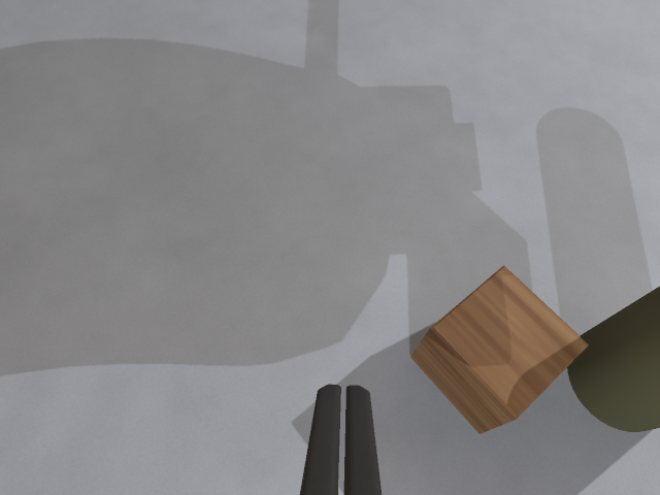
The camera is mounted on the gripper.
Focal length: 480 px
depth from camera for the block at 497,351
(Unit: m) 0.155 m
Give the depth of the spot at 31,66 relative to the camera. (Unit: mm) 254 mm
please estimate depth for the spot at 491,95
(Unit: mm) 258 mm
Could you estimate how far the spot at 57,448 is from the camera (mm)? 170 mm
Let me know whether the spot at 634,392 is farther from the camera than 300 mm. no
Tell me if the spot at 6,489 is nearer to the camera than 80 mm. no
